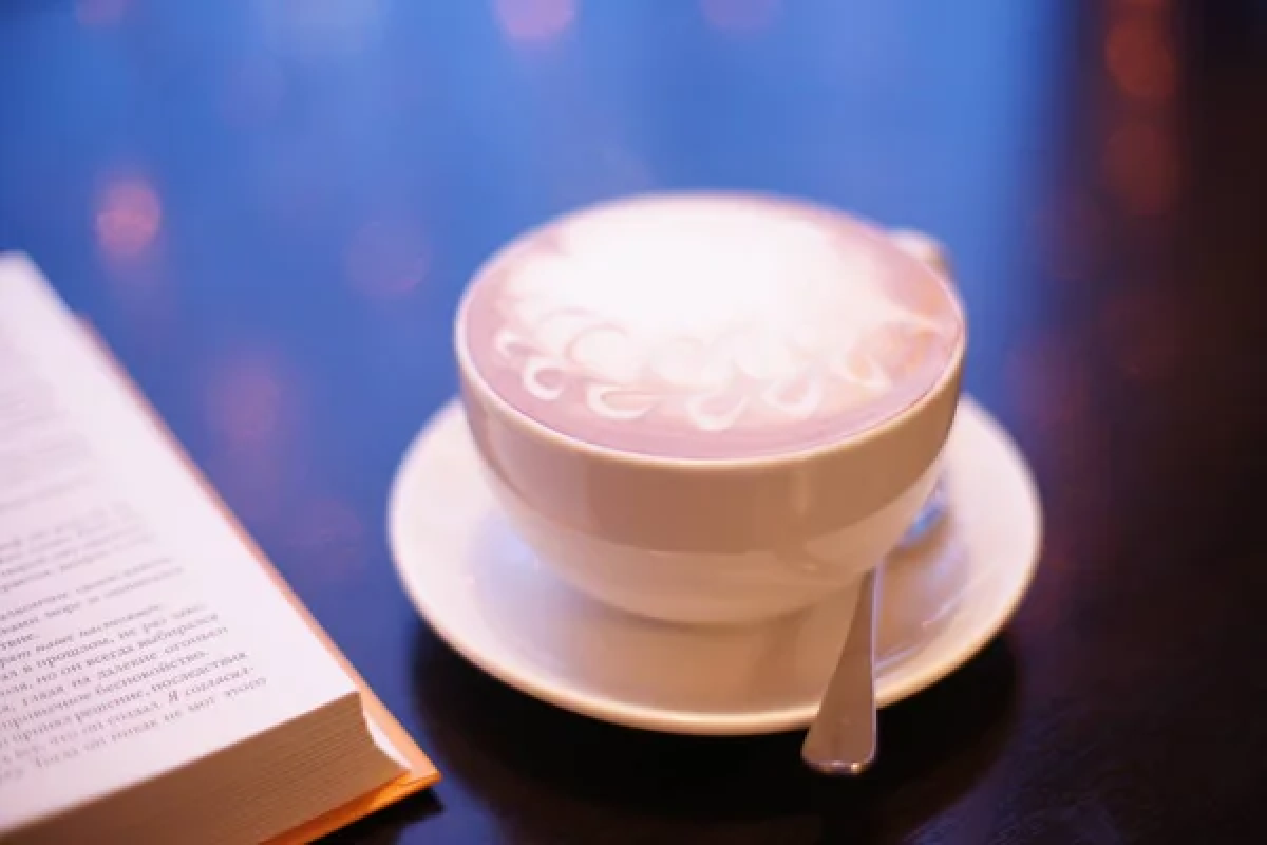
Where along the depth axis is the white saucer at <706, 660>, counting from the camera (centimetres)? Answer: 51.6 cm.
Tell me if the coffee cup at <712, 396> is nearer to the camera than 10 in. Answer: No.
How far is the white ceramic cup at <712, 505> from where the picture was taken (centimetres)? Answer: 47.4 cm.
